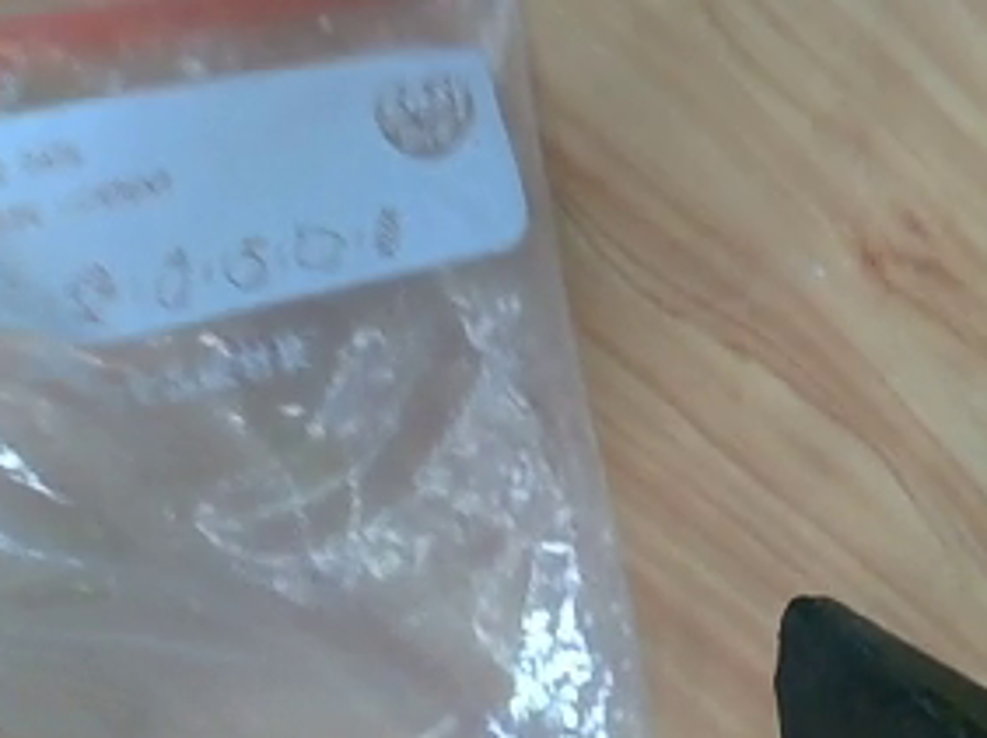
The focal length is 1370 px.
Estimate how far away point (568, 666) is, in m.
0.358
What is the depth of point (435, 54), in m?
0.326
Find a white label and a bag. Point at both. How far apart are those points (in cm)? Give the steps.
White label: at (145, 215), depth ≈ 29.7 cm
Bag: at (99, 288), depth ≈ 29.3 cm
Difference across the image ≈ 1.9 cm
Depth difference = 29.7 − 29.3 = 0.4 cm
Total distance = √(difference across the image² + depth difference²) = √(1.9² + 0.4²) = 1.9 cm
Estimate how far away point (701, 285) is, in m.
0.363
